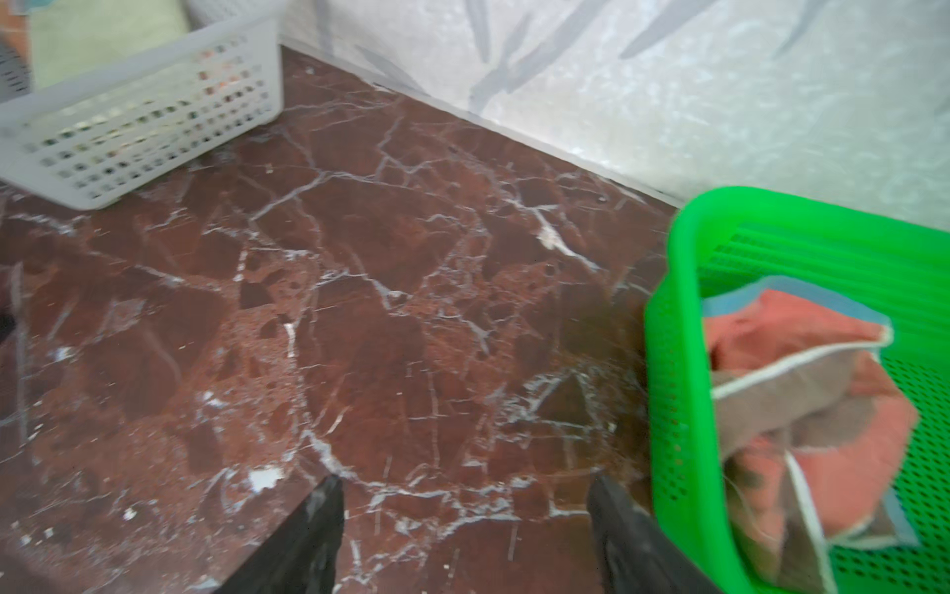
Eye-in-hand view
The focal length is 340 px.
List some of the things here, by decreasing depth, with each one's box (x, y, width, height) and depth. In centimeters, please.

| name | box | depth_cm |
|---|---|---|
| white plastic basket | [0, 0, 287, 210] | 23.7 |
| orange and brown cloth | [703, 277, 216, 317] | 23.0 |

